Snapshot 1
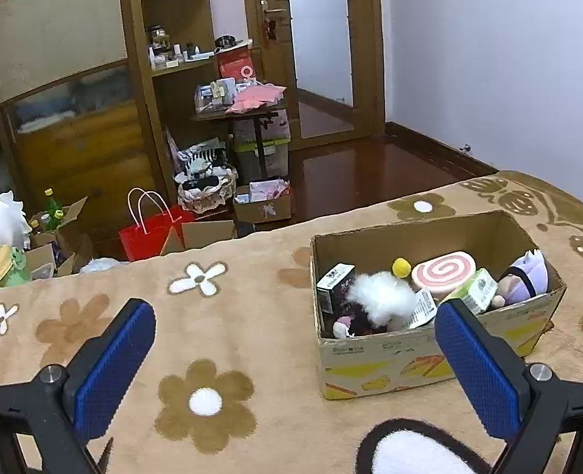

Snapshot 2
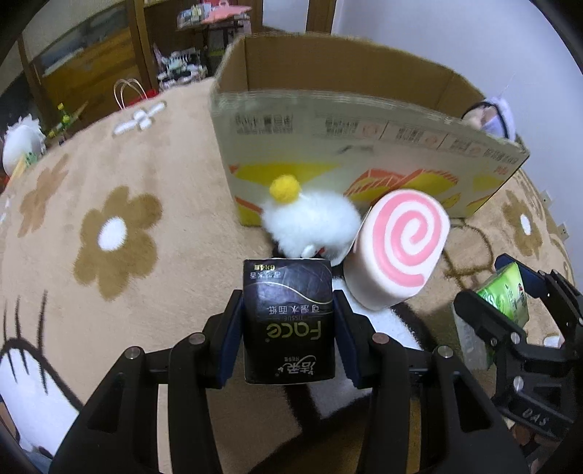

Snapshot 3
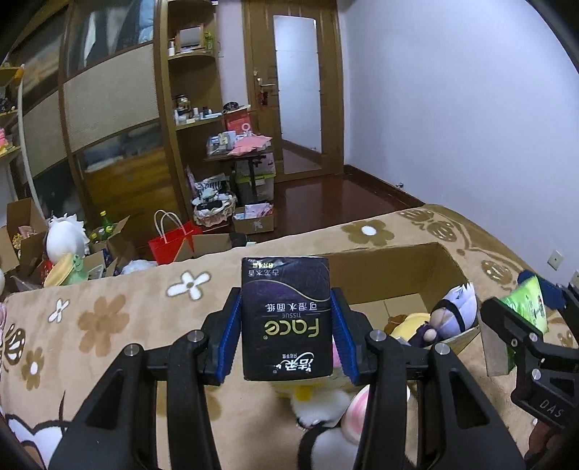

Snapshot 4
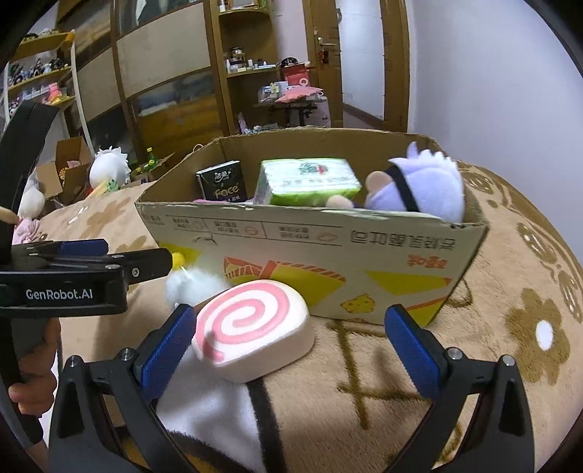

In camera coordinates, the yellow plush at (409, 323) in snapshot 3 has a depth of 24.2 cm.
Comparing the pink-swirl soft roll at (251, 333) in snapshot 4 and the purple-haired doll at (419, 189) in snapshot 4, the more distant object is the pink-swirl soft roll.
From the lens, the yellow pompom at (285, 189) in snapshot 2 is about 11.8 cm away.
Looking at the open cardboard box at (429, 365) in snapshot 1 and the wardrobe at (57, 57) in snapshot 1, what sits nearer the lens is the open cardboard box.
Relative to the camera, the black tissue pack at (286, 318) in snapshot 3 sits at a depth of 10.0 cm.
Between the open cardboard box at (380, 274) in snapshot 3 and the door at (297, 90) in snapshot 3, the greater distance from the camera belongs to the door.
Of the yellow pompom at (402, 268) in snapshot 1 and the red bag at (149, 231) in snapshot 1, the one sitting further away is the red bag.
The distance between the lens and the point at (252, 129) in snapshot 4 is 132.3 cm.
